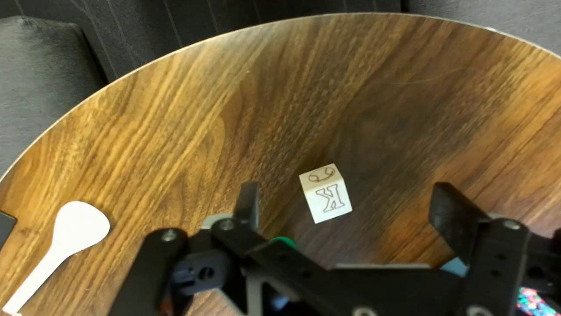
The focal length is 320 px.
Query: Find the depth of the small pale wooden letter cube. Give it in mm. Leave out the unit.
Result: 235
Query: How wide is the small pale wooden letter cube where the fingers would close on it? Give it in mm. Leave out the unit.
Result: 31
